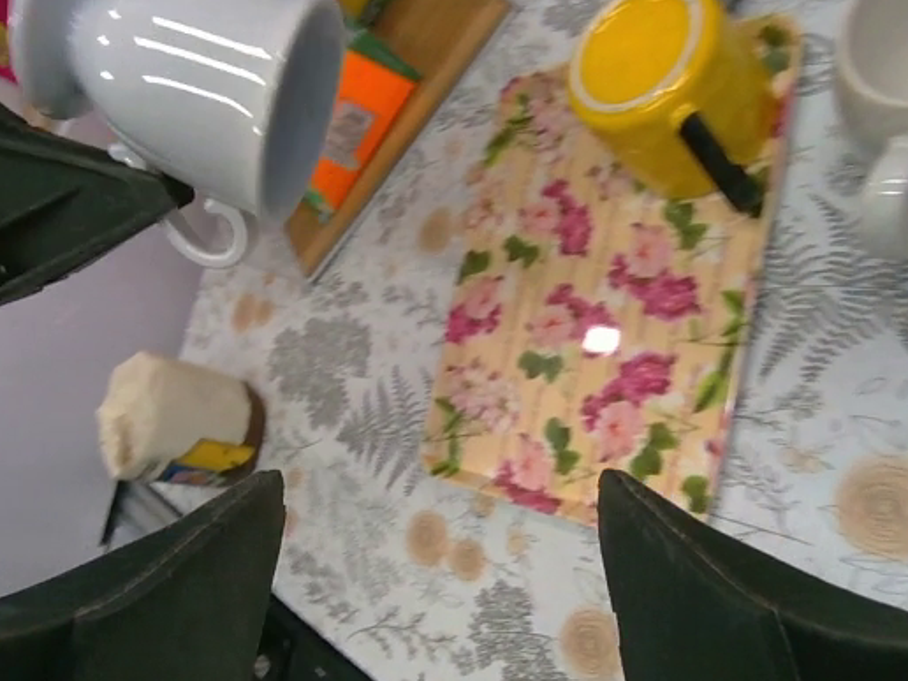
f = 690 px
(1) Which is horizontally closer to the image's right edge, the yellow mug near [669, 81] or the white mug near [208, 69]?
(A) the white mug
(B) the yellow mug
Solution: (B) the yellow mug
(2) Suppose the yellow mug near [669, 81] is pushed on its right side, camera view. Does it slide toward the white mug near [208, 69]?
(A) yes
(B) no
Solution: (A) yes
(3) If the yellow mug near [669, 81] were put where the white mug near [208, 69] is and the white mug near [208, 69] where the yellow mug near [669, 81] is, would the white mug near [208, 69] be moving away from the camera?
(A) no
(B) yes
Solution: (B) yes
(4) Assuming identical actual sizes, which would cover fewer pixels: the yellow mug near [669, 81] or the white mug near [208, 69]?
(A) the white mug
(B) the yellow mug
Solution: (B) the yellow mug
